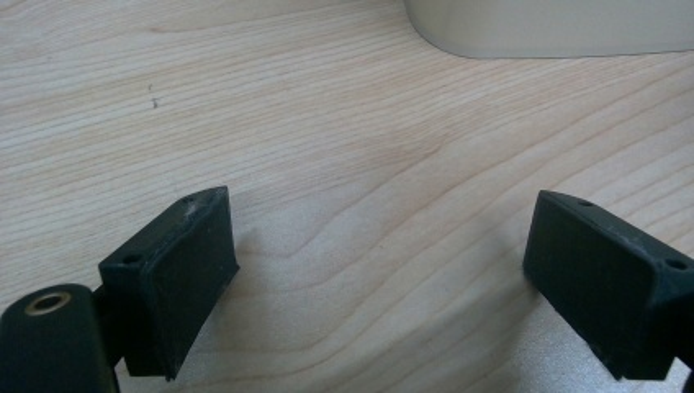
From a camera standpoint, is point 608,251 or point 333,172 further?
point 333,172

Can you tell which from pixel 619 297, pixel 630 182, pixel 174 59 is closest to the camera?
pixel 619 297

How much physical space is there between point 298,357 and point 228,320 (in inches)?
0.83

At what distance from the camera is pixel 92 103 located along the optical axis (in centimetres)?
12.6

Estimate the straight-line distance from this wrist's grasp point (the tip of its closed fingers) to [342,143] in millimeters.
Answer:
28

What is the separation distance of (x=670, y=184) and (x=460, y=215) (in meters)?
0.07

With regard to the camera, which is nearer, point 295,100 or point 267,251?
point 267,251

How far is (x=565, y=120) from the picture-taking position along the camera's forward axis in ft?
0.40

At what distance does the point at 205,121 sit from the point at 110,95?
0.126 ft

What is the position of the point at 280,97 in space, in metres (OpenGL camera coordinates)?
(-0.024, 0.035, -0.127)

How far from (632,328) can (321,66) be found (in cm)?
11.8

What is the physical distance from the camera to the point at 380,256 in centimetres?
10.1

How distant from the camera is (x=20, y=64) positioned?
0.13 metres

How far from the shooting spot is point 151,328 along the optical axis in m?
0.06

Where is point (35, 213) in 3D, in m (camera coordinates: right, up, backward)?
(-0.095, -0.005, -0.107)

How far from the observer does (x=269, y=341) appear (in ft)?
0.30

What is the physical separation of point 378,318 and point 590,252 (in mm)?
51

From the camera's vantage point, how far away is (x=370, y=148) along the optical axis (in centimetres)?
11.7

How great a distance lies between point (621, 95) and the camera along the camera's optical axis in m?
0.13

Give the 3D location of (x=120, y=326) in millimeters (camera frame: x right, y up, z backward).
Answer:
(-39, -22, -61)

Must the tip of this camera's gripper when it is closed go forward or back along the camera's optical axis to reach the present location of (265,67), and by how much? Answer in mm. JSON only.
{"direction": "forward", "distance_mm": 20}

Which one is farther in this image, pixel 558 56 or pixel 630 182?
pixel 558 56

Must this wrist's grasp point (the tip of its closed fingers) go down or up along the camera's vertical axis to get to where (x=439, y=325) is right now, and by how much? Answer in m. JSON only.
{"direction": "down", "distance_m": 0.026}

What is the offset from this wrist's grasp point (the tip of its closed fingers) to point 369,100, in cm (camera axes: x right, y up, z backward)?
(-0.2, 4.2, -1.3)

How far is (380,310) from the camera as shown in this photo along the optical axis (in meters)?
0.10

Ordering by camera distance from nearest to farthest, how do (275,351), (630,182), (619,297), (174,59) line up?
(619,297), (275,351), (630,182), (174,59)

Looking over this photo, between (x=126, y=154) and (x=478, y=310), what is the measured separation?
0.388ft
